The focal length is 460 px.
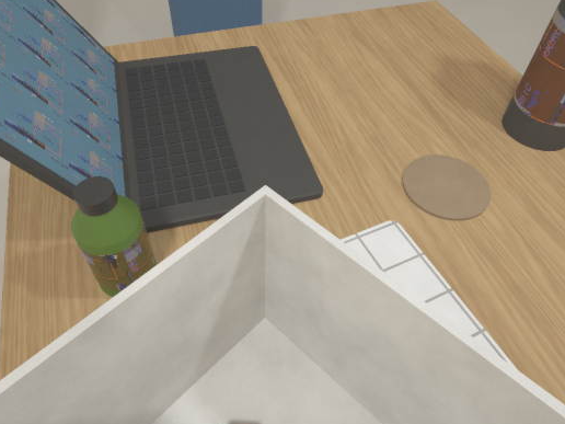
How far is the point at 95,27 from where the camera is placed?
6.399 ft

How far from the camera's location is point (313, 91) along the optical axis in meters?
0.637

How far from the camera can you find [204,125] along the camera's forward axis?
56.4 cm

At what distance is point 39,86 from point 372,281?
37.2 centimetres

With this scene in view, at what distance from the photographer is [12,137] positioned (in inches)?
14.40

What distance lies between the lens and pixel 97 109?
1.706 ft

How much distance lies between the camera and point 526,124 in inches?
22.10

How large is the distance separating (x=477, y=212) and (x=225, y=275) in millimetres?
321

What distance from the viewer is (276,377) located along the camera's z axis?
0.382 metres

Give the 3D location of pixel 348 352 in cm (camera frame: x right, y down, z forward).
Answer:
(4.8, 10.0, 33.0)

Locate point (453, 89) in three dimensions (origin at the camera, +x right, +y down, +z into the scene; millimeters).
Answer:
(246, -176, 651)

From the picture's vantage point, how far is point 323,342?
352 mm

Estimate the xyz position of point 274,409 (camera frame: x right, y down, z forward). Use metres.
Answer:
(-0.006, 0.155, 0.366)

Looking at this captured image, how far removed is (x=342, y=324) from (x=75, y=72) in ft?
1.352

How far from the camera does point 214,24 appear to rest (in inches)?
59.34

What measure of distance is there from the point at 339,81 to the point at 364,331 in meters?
0.446
